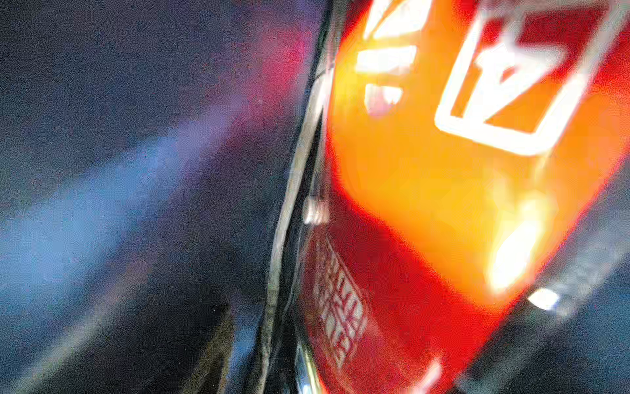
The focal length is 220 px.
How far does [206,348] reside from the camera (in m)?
0.069

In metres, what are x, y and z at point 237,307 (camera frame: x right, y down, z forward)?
(-0.030, 0.047, 0.098)

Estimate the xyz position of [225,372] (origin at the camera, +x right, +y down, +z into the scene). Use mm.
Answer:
(-29, 59, 78)

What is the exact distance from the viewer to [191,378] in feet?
0.192

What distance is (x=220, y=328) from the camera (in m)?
0.078

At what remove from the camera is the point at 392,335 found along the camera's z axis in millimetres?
62

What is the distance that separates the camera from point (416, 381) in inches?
2.19

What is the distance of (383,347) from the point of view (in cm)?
6.4

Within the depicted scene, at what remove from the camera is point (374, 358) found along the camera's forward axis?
67 millimetres

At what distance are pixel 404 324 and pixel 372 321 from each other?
11mm

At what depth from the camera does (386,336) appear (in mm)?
64

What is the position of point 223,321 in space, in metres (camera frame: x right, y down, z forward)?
(-0.030, 0.044, 0.081)

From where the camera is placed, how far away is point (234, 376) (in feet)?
0.368
